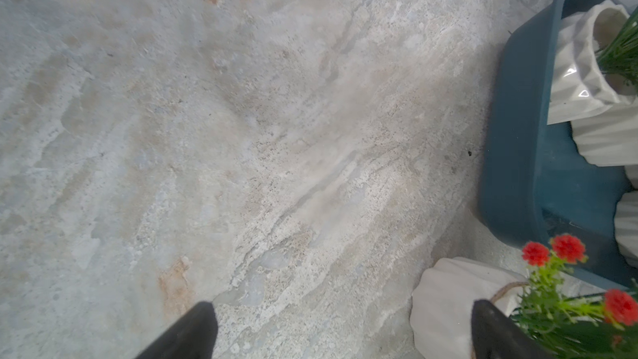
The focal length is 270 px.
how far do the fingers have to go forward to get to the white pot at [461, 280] approx. 81 mm
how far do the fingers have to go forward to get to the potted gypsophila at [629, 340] approx. 11 mm
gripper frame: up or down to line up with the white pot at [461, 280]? down
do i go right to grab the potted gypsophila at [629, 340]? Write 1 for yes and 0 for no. 1
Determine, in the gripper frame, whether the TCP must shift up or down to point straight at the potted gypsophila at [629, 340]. down
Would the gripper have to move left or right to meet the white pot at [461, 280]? right
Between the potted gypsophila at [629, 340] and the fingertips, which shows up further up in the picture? the fingertips
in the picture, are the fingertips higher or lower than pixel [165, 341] higher
